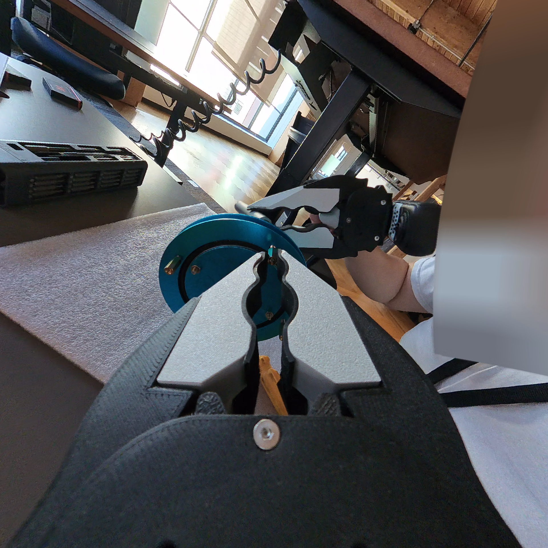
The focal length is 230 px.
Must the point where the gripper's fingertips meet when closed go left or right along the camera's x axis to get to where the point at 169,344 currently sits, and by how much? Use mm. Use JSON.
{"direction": "left", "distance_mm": 34}

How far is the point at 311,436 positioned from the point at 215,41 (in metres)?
5.266

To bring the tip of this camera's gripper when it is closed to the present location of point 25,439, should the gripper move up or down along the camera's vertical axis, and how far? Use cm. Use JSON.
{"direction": "down", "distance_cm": 9.5}

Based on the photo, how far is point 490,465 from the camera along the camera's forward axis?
19.3 centimetres

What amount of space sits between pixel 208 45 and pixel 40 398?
515.6cm

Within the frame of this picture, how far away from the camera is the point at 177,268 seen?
16.8 cm

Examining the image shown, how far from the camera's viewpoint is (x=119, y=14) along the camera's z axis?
1551 millimetres

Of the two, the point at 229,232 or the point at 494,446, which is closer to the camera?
the point at 229,232

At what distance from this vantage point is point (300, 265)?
116 millimetres

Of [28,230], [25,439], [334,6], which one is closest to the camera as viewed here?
[25,439]

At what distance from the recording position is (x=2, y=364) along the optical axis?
12.5cm

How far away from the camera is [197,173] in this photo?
100.79 inches

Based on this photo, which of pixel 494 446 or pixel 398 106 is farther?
pixel 398 106

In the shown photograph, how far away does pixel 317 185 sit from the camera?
248 millimetres

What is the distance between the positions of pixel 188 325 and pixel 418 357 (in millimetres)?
328

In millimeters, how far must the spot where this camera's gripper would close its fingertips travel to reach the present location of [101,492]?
127

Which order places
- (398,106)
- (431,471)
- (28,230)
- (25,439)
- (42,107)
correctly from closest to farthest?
1. (431,471)
2. (25,439)
3. (28,230)
4. (42,107)
5. (398,106)

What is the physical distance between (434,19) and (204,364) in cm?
544.2

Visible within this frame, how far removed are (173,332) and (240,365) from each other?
0.028 metres

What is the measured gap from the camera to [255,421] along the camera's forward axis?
52 mm

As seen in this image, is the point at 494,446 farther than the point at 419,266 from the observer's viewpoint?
No

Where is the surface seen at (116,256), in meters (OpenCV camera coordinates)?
(-0.149, -0.016, 0.218)

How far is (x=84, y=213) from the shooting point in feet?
0.778

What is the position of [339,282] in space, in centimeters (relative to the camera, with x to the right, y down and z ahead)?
(80.2, 9.9, 280.3)

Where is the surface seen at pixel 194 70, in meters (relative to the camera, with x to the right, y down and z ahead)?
(-1.301, -3.321, 3.750)

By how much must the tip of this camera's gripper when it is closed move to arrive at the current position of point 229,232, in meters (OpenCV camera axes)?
(-0.030, -0.015, 0.006)

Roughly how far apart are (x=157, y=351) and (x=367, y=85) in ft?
2.533
